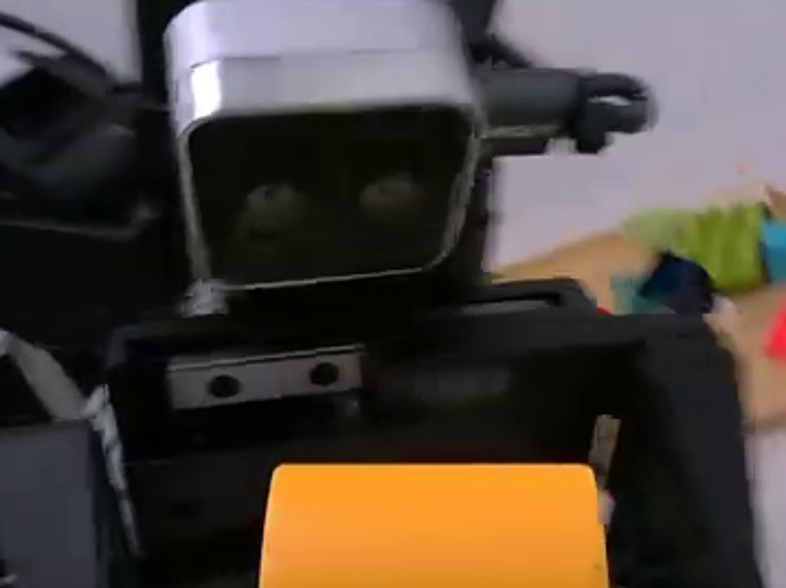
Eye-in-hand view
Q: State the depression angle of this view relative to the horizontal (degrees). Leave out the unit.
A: 24
